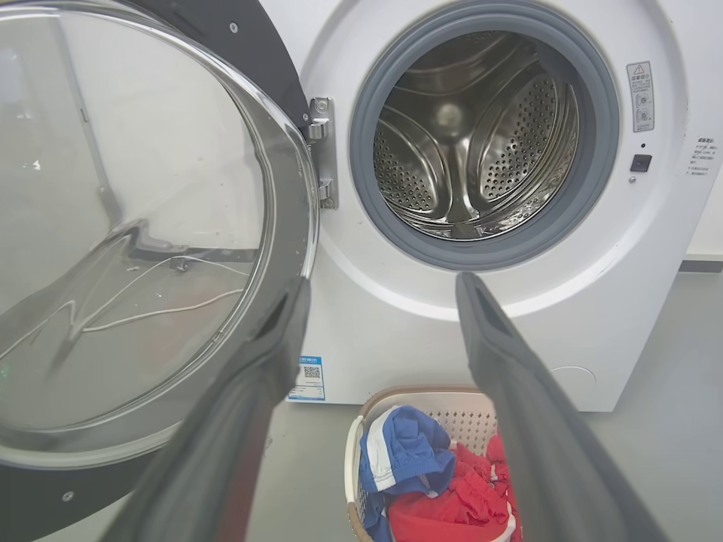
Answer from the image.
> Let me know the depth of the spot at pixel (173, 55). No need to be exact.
about 262 mm
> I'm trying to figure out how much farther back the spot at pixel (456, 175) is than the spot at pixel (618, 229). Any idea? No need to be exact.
about 358 mm
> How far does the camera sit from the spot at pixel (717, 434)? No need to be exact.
about 617 mm
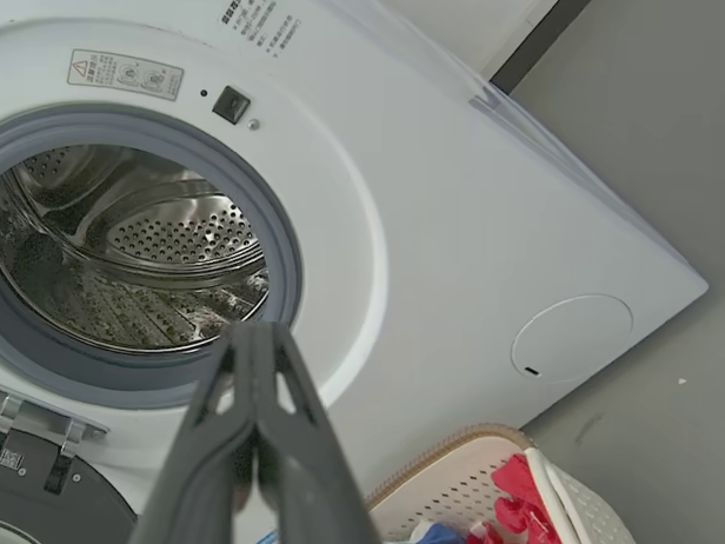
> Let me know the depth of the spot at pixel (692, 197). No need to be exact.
about 706 mm
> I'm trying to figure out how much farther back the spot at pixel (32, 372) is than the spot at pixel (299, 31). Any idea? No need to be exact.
about 162 mm
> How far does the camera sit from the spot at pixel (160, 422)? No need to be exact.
about 627 mm
